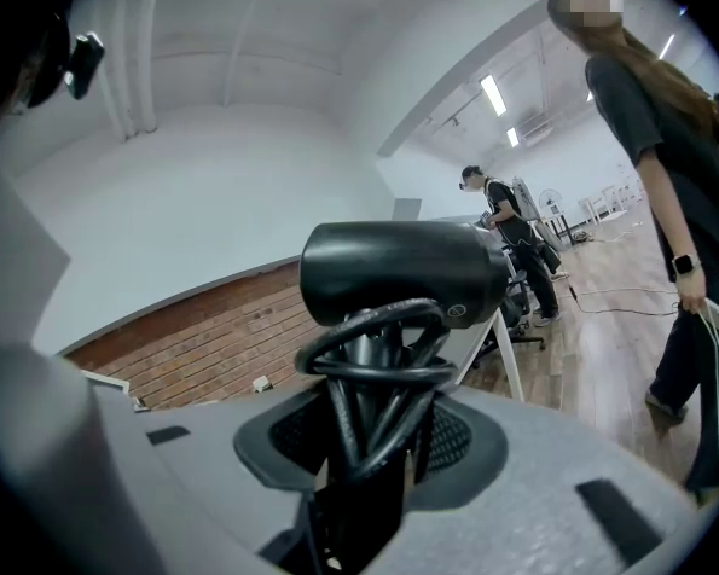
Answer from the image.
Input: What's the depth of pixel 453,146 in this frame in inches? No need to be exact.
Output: 118
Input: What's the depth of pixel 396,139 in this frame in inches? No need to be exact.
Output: 52
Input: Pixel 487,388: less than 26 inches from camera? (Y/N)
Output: N
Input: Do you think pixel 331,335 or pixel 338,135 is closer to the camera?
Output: pixel 331,335
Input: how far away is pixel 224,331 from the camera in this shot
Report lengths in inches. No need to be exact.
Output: 33
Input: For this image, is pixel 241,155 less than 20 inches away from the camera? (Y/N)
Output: N
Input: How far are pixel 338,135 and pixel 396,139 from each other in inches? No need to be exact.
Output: 27
